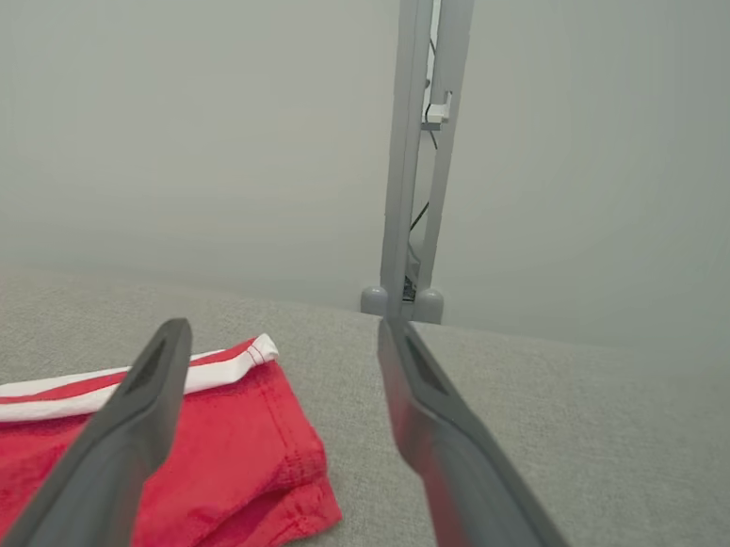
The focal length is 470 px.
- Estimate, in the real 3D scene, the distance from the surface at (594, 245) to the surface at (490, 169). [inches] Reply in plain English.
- The distance of the surface at (594, 245) from the surface at (490, 169) is about 6 inches.
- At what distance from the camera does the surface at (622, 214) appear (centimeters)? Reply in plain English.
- The surface at (622, 214) appears at a camera distance of 60 centimeters.
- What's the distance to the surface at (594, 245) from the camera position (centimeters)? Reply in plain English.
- The camera is separated from the surface at (594, 245) by 62 centimeters.
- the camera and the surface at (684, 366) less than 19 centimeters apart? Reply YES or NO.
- NO.
